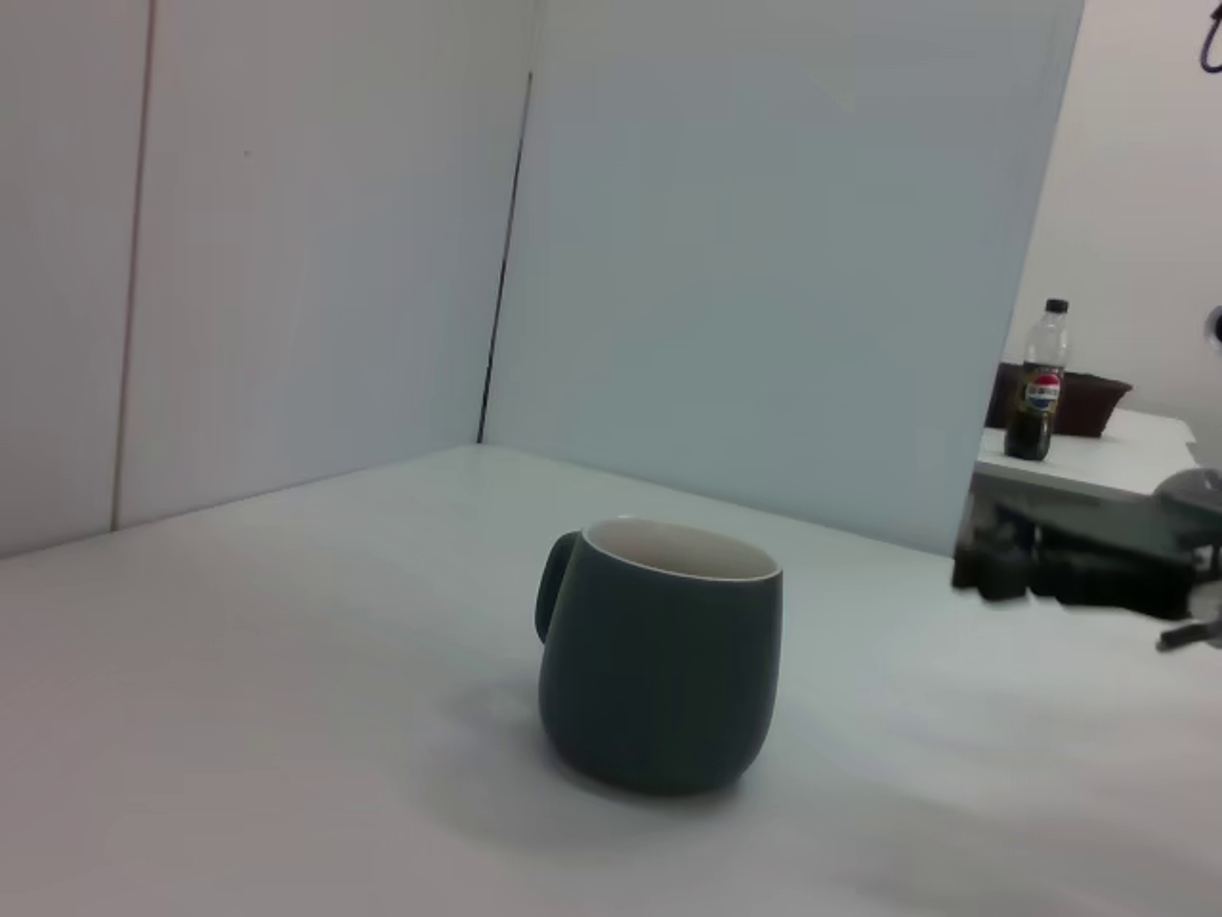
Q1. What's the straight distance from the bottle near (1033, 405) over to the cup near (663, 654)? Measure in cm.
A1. 139.7 cm

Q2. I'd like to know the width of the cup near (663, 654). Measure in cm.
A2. 9.3 cm

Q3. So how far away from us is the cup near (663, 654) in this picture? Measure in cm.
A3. 42.6 cm

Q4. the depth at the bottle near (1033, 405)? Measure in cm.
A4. 167.8 cm

